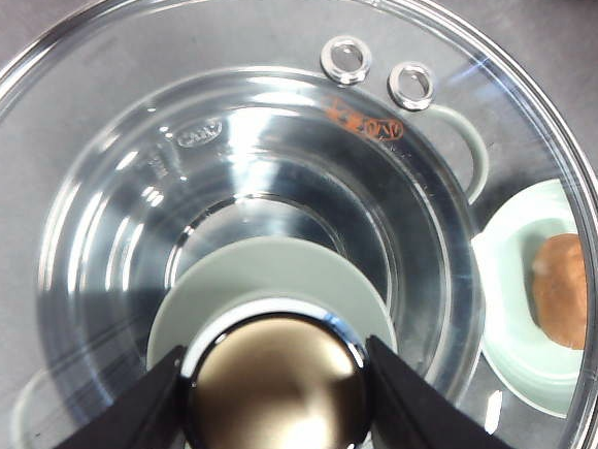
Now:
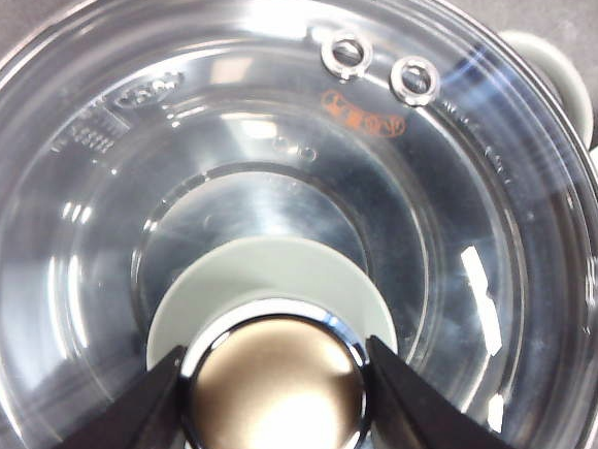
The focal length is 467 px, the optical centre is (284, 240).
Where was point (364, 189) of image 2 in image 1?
[342, 214]
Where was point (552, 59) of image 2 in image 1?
[459, 121]
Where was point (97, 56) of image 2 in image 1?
[175, 108]
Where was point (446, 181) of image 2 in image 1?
[396, 199]
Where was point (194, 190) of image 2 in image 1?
[218, 212]
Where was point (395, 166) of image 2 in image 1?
[363, 194]
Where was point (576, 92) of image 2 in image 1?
[476, 142]
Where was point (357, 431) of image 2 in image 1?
moved
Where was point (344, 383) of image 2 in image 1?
moved
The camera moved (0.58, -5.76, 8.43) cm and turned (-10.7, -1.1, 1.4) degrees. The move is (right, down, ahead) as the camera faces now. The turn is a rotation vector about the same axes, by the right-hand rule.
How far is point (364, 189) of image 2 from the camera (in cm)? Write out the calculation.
In image 1: (342, 214)
Lens distortion: small
Without the rotation = (342, 214) rotated by (10.7, 1.1, -1.4) degrees = (351, 123)
Parallax in y = 123 - 189 = -66 px
Pixels from centre = 123 - 240 = -117 px
Depth = (focal length * move down - pixels from centre * move ahead) / parallax = (467 * (-5.76) - (-117) * 8.43) / (-66) = (-2689.92 - (-986.31)) / (-66) = -1703.61 / (-66) = 25.8 cm
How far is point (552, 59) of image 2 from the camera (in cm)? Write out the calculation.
In image 1: (459, 121)
Lens distortion: small
Without the rotation = (459, 121) rotated by (10.7, 1.1, -1.4) degrees = (478, 16)
Parallax in x = 478 - 552 = -74 px
Pixels from centre = 478 - 284 = 194 px
Depth = (focal length * move right - pixels from centre * move ahead) / parallax = (467 * 0.58 - 194 * 8.43) / (-74) = (270.86 - 1635.42) / (-74) = -1364.56 / (-74) = 18.4 cm
